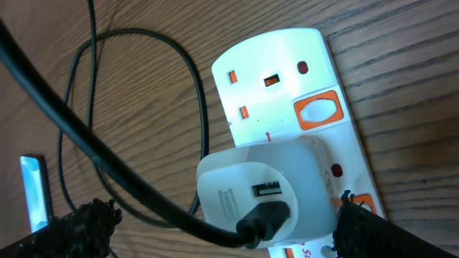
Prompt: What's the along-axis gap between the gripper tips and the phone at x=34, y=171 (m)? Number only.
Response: 0.222

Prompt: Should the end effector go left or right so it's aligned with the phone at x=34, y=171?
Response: left

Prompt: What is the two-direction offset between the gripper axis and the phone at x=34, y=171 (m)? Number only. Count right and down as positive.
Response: -0.300, 0.138

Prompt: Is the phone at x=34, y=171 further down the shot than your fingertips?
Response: no

